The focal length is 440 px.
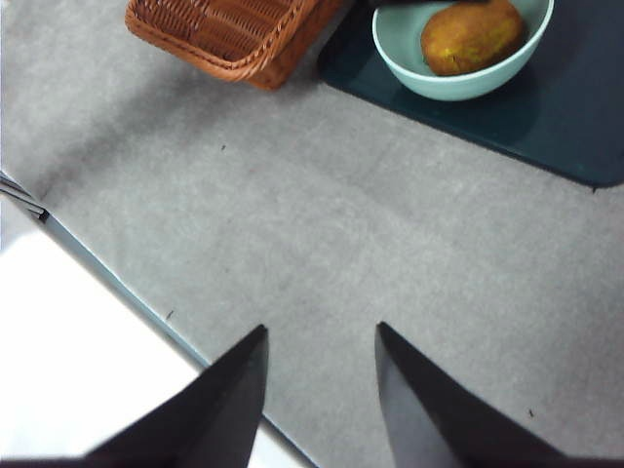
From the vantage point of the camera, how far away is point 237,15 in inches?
17.57

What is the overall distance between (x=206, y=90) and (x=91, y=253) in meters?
0.194

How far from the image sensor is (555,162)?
301 mm

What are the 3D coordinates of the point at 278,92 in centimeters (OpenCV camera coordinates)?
(-3.9, -13.1, 41.0)

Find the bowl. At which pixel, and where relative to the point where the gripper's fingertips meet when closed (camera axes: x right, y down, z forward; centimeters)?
(410, 60), offset (7.1, -16.5, 22.5)

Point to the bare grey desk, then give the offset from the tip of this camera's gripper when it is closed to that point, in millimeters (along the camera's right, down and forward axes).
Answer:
(371, 254), offset (38, -13, 204)

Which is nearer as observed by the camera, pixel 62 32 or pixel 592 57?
pixel 592 57

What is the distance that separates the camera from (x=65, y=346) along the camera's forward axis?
1.289ft

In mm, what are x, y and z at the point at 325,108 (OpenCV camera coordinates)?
(5, -109, 387)

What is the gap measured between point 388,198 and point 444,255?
6.2cm

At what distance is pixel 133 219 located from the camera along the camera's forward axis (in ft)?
1.360

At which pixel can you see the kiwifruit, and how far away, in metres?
[472, 38], 0.304 metres

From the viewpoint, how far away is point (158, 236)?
398 millimetres

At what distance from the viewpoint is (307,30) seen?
38.4cm

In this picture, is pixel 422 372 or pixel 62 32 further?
pixel 62 32

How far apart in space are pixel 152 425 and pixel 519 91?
341 mm

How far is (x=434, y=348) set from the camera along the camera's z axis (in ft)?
0.956

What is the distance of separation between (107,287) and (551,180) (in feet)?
1.240

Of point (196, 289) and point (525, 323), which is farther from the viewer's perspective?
point (196, 289)

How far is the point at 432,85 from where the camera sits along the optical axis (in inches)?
11.74
